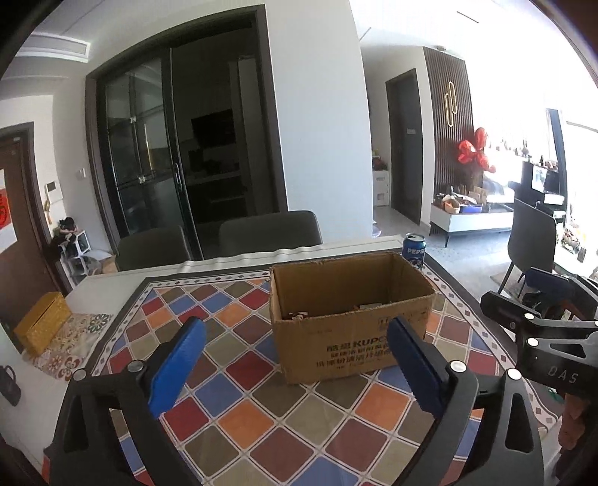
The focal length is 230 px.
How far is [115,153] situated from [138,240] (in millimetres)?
1159

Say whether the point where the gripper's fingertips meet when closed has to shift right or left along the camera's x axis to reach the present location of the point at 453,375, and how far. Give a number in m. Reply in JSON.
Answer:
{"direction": "right", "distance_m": 0.058}

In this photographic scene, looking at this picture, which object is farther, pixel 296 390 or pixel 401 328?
pixel 296 390

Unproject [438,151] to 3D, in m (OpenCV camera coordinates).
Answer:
(1.588, -1.145, 2.031)

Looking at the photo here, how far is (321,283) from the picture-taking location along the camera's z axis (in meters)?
0.412

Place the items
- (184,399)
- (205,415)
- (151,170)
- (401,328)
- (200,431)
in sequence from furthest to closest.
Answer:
(151,170) > (184,399) > (205,415) > (200,431) > (401,328)

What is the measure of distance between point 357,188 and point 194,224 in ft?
4.014

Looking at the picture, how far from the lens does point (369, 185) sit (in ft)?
4.845

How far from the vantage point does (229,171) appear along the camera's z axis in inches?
111.30

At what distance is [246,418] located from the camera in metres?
0.282

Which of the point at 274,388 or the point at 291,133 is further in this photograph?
the point at 291,133

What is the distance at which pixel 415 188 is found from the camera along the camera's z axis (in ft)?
9.226

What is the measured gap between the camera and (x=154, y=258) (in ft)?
2.830

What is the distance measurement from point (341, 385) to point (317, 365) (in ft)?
0.227

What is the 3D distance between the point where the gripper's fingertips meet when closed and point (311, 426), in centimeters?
25.5

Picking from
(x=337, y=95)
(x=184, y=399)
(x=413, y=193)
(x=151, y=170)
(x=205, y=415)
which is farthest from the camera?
(x=413, y=193)

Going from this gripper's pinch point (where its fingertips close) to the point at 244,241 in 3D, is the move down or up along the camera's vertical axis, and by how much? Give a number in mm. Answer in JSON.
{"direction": "up", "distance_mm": 82}

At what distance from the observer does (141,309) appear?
545 mm

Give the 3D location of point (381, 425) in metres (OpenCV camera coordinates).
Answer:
(0.123, 0.247, 0.247)

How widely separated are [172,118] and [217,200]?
6.055 feet

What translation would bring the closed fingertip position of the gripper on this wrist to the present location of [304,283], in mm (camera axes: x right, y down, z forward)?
(15, 17, 278)

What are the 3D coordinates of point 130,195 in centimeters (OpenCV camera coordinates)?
(-135.5, -47.8, 147.4)

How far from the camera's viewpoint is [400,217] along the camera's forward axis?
10.112 feet

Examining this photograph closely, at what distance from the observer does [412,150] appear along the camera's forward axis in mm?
2663

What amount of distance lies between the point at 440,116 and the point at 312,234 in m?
2.323

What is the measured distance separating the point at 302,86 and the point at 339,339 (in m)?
1.439

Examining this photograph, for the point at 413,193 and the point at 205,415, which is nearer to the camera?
the point at 205,415
